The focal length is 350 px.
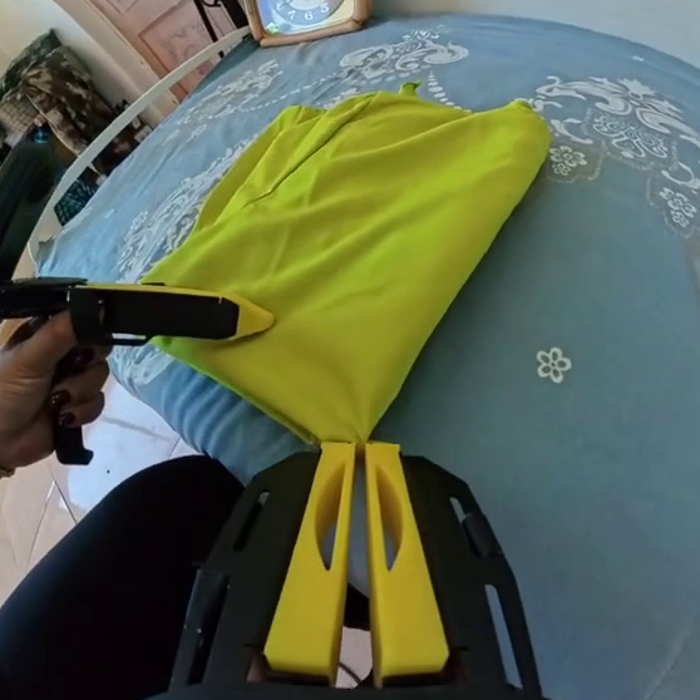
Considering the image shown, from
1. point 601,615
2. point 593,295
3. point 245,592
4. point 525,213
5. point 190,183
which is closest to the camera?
point 245,592

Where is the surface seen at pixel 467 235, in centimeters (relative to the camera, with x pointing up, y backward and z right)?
(7.3, -20.9, 7.0)

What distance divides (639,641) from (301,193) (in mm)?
353

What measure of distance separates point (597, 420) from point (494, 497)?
0.234 feet

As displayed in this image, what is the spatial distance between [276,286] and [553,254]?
0.610ft

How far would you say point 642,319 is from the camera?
0.581 feet

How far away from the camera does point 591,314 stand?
0.190 meters

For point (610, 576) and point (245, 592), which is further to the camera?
point (610, 576)

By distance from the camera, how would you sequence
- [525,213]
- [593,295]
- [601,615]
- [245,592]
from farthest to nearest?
[525,213], [593,295], [601,615], [245,592]

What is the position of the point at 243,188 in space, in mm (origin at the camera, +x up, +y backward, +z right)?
(160, -326, -99)

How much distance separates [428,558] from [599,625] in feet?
0.436

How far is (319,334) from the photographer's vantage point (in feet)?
0.663

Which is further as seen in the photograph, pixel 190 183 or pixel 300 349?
pixel 190 183

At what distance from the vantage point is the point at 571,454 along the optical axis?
0.154 m

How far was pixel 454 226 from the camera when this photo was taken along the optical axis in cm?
21.0

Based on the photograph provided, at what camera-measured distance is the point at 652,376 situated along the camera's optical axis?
0.521 feet

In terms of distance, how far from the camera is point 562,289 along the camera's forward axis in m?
0.204

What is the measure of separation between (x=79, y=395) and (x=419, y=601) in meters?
0.227

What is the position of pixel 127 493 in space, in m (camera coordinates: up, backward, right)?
(-0.092, -0.206, -0.161)

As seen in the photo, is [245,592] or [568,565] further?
[568,565]

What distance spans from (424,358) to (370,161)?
0.532 ft

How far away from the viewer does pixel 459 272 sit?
20.4cm

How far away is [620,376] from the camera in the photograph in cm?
16.5
